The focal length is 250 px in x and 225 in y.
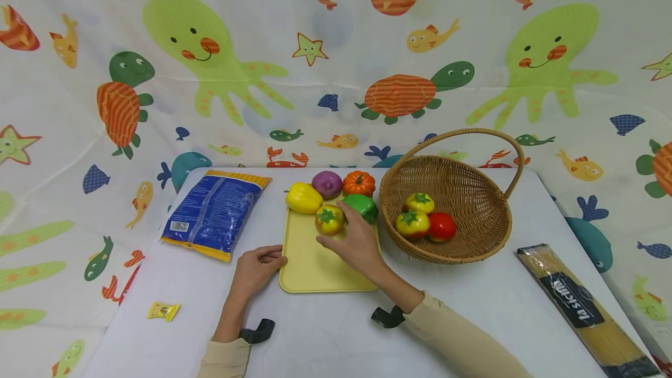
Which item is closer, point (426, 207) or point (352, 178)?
point (426, 207)

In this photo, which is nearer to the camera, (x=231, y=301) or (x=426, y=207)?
(x=231, y=301)

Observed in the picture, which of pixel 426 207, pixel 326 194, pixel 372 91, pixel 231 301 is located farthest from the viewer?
pixel 326 194

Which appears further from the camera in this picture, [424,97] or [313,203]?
[313,203]

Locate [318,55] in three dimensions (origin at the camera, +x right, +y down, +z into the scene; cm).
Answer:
(-3.2, -26.9, 45.0)

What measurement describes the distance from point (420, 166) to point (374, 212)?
0.176 metres

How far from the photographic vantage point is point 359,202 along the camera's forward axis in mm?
574

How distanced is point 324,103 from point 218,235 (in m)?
0.401

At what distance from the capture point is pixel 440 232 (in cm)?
53.6

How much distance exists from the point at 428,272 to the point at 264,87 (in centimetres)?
55.5

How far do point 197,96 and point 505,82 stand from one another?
64.0 cm

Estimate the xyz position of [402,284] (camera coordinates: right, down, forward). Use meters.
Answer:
(0.111, 0.176, 0.407)

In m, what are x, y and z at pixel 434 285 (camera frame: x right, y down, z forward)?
(0.206, 0.225, 0.512)

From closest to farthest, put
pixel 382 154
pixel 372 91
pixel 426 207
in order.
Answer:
pixel 372 91
pixel 426 207
pixel 382 154

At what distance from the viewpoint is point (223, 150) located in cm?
70.0

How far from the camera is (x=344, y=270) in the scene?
545 millimetres

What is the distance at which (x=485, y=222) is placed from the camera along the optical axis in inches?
21.35

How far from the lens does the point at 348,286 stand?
523mm

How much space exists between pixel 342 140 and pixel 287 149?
6.08 inches

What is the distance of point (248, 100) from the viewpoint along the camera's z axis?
1.776ft

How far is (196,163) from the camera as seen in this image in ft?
2.410

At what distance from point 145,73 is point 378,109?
47.9 centimetres

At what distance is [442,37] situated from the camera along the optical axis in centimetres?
42.0
